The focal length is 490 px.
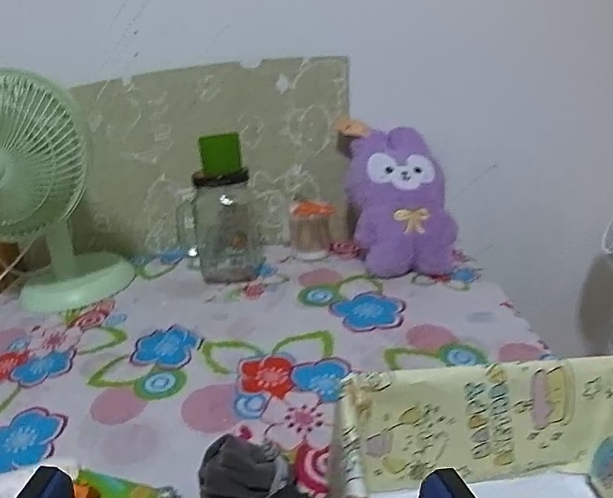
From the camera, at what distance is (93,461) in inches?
12.39

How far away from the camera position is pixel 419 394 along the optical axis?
249 millimetres

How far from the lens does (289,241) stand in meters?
0.74

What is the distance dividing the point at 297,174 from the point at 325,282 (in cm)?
19.7

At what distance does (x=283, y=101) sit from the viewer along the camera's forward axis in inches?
26.96

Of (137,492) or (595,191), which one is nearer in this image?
(137,492)

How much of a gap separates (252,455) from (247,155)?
1.700ft

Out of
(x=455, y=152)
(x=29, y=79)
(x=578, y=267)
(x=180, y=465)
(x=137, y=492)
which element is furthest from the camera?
(x=578, y=267)

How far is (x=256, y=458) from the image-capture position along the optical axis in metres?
0.26

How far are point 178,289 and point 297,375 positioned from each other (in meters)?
0.26

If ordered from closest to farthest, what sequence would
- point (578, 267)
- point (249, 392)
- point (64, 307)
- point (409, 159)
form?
point (249, 392) < point (64, 307) < point (409, 159) < point (578, 267)

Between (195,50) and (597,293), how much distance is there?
80.8 centimetres

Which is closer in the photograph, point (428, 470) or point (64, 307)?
point (428, 470)

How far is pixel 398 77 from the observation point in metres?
0.68

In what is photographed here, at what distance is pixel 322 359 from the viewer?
444 millimetres

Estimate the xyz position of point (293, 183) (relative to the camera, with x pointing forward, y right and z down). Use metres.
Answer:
(0.726, -0.018, -0.098)

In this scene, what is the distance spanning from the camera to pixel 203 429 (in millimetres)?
352

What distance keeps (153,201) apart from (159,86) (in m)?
0.18

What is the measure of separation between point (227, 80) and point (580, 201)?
1.995 feet

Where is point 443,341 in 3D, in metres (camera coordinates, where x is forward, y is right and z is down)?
(0.465, 0.138, 0.087)

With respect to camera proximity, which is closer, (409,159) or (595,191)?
(409,159)

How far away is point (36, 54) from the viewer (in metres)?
0.62

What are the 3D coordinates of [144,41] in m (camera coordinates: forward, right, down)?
(0.639, -0.223, -0.314)
